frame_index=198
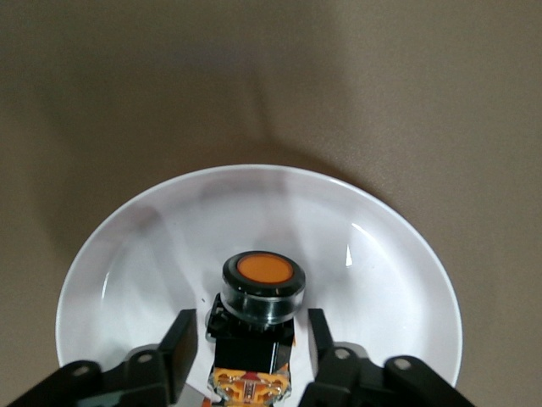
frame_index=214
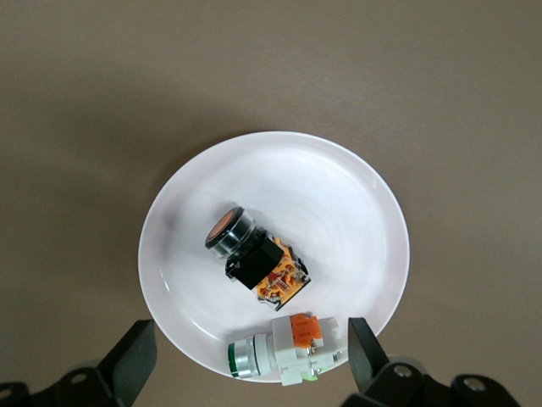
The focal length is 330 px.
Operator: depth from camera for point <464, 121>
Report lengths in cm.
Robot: 22.3
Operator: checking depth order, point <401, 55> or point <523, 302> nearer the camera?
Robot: point <401, 55>
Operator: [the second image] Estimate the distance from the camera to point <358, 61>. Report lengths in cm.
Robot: 21.0
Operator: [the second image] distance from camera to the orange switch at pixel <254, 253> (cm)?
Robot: 20.4
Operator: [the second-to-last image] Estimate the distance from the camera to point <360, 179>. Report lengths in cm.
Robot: 14.4
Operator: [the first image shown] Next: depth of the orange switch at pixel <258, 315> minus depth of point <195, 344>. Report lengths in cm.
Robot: -2.9
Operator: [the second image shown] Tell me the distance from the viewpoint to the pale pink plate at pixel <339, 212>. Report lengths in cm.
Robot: 22.9
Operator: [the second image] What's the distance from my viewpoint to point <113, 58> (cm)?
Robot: 20.1
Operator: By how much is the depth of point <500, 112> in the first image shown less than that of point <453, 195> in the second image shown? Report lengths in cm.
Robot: 10.0
